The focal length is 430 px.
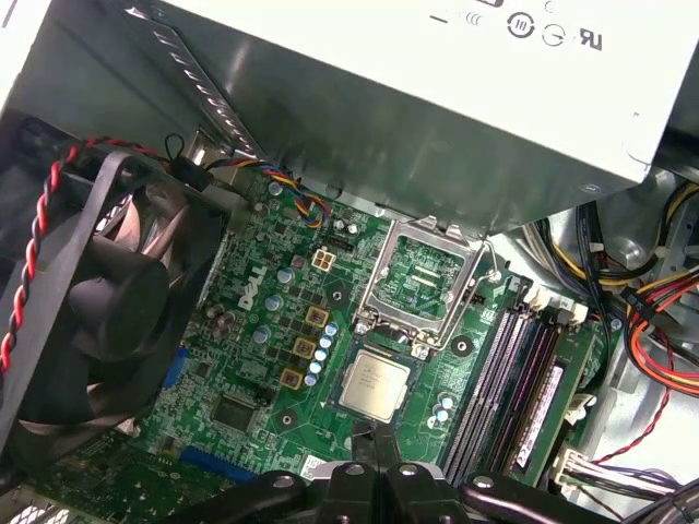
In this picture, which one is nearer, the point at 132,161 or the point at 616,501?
the point at 132,161

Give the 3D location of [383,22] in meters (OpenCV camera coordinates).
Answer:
(0.008, -0.060, 0.105)

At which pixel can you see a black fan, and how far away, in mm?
[99,296], 131 mm

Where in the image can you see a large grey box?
[437,98]

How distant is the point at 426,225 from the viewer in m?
0.216

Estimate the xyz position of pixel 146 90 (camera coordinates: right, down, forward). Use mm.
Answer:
(-75, -65, 157)

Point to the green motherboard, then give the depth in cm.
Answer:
(252, 372), 24.3 cm

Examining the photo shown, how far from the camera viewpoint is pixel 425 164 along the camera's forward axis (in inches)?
5.95

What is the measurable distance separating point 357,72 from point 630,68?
0.216 ft

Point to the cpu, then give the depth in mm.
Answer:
[374, 384], 236 mm

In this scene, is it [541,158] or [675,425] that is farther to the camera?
[675,425]

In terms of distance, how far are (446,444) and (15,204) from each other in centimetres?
22.2

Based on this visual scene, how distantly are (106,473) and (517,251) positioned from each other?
24.0 cm

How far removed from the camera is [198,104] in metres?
0.186

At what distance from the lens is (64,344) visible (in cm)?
12.9

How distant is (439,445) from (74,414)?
17.8 centimetres

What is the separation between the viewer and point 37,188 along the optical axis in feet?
0.356

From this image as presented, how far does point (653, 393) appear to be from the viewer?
0.807ft

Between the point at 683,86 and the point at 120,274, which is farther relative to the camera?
the point at 683,86

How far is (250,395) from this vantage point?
24.3 cm

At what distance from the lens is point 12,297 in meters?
0.103
